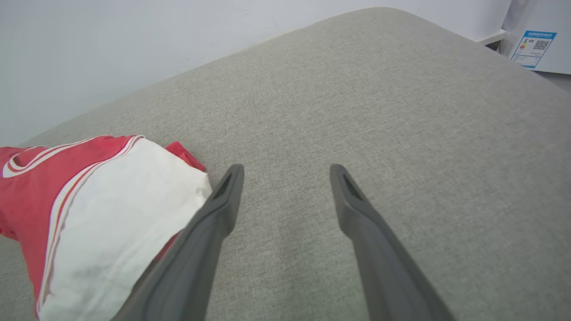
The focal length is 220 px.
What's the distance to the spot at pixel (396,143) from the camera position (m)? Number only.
0.176
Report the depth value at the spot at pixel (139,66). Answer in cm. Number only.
50.1
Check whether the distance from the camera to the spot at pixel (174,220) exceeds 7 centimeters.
Yes.
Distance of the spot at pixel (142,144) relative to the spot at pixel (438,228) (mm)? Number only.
234
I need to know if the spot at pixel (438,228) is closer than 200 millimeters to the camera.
Yes.
